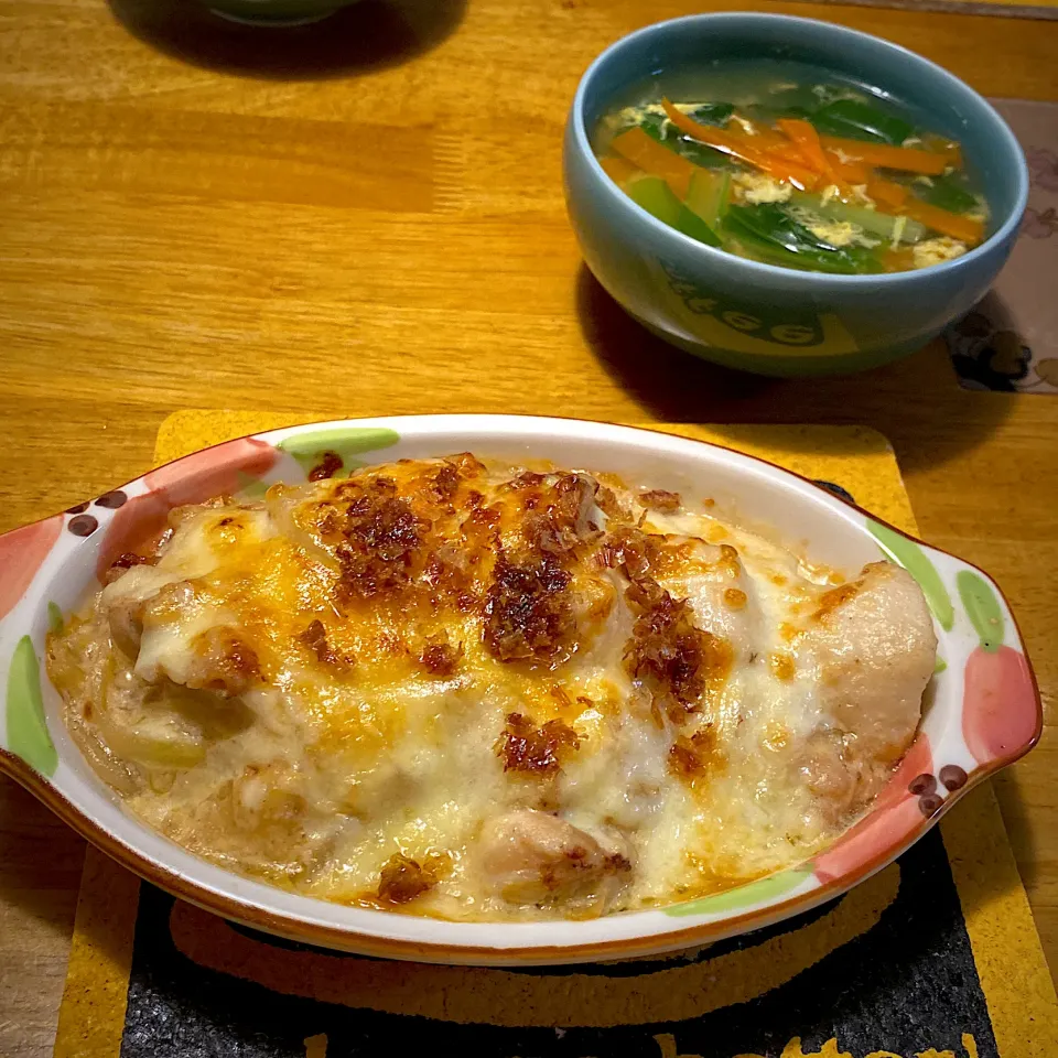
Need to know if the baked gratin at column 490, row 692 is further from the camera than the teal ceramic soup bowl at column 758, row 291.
No
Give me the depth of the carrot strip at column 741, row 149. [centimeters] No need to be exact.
46cm
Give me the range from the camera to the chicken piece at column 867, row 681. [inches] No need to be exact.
13in
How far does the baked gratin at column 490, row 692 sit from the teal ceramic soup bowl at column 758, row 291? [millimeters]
145mm
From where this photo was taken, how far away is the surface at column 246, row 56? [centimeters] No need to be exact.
55cm
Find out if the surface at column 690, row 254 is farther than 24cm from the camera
Yes
